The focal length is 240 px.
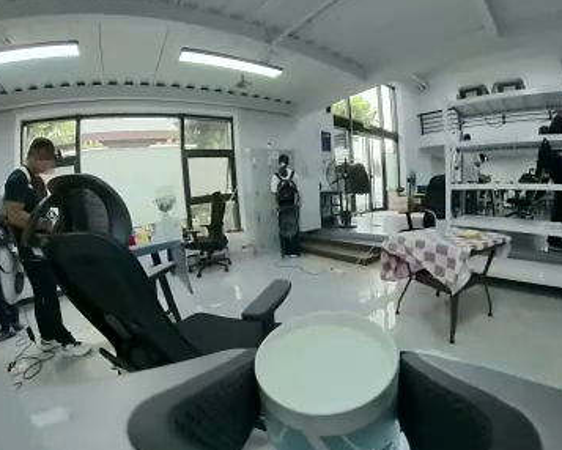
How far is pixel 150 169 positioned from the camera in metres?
3.88

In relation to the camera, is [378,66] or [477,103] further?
[378,66]

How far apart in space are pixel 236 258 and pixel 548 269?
4305 millimetres

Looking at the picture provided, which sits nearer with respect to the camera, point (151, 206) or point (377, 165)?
point (151, 206)

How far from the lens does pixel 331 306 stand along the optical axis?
6.709 ft

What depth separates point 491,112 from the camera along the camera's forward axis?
6.033ft

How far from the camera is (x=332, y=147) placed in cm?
531.6

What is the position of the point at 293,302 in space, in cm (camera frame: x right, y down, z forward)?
(10.5, 74.1, 220.2)

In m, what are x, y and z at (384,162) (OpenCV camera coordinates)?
(2.628, -1.648, 5.650)

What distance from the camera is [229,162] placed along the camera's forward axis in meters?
4.55

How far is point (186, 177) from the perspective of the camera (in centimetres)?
418.0

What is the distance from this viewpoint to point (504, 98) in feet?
4.80

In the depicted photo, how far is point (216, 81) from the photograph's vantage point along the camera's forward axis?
11.563 ft

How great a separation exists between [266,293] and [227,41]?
118.26 inches

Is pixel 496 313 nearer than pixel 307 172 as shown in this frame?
Yes

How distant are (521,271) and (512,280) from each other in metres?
0.24

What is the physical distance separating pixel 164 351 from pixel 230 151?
4416 millimetres

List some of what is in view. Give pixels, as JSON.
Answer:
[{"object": "blue-and-white cup", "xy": [328, 444]}]
